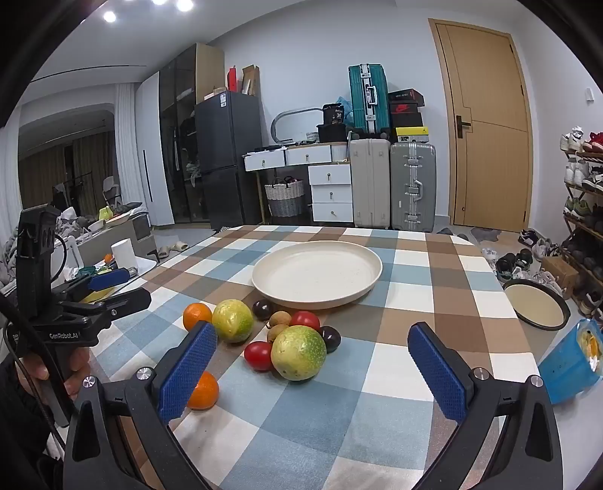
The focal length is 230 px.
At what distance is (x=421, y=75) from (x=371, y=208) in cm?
141.0

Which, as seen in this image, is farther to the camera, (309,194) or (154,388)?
(309,194)

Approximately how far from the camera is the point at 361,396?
0.171 m

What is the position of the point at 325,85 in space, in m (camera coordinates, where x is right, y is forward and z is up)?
(0.125, 1.745, 1.685)

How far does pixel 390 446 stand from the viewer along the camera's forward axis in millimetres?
123

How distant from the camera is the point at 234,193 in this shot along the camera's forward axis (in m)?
2.101

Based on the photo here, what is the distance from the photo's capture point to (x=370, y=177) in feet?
5.314

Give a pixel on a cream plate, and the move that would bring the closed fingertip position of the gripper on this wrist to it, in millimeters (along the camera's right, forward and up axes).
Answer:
[317, 273], offset (6, 245, 16)

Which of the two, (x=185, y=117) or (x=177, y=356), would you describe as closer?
(x=177, y=356)

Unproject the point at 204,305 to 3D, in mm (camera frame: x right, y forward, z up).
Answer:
(-133, 257, -54)

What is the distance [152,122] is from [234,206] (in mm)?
1915

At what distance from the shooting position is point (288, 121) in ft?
6.674

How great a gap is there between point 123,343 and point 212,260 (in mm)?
274

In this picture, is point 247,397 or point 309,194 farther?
point 309,194

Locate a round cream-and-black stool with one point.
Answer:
(537, 305)

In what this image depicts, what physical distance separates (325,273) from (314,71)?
7.588 feet

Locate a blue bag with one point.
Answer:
(573,362)

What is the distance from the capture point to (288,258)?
0.421 metres

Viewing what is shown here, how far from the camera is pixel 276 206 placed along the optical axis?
77.99 inches

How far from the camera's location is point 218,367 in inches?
8.25
